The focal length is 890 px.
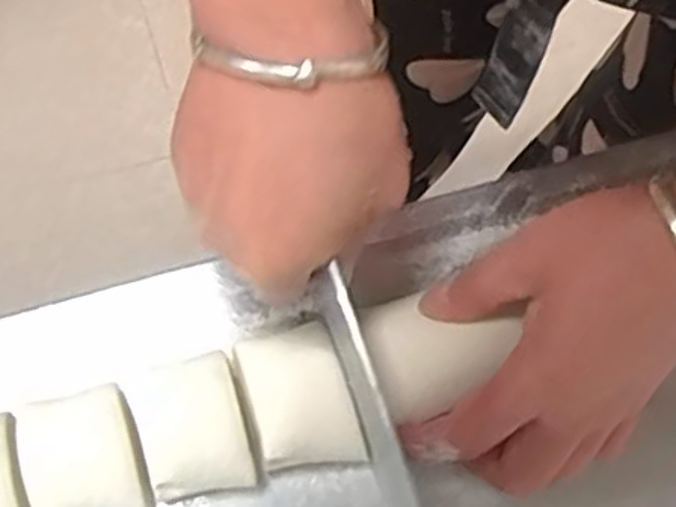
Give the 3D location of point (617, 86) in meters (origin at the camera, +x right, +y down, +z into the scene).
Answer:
(0.207, -0.123, 0.670)

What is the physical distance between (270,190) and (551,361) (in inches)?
4.66

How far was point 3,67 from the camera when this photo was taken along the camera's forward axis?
1230 millimetres

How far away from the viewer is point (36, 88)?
1.220m

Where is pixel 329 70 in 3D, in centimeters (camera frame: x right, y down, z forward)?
(-0.3, -5.6, 27.3)

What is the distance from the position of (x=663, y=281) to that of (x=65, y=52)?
1087 mm

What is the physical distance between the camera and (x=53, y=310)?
0.386 meters

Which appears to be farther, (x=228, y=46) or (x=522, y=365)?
(x=522, y=365)

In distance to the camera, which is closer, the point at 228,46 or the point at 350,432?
the point at 228,46

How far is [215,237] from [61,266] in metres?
0.918

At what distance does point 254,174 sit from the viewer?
28.6 centimetres

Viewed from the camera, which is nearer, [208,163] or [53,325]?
[208,163]

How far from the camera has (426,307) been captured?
36.5 cm

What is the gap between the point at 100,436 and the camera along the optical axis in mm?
346

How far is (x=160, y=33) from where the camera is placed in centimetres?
123.8

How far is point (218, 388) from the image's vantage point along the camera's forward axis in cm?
34.8

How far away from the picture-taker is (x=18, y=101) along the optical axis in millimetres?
1216

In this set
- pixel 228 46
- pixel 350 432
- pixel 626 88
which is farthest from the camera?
pixel 626 88

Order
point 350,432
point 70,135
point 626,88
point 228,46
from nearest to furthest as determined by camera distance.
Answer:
1. point 228,46
2. point 350,432
3. point 626,88
4. point 70,135

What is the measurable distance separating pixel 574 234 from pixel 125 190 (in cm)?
95.1

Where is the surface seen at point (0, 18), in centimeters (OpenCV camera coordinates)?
(-48.1, -33.4, 125.2)

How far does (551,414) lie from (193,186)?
15.4cm

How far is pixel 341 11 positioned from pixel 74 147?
3.258 feet
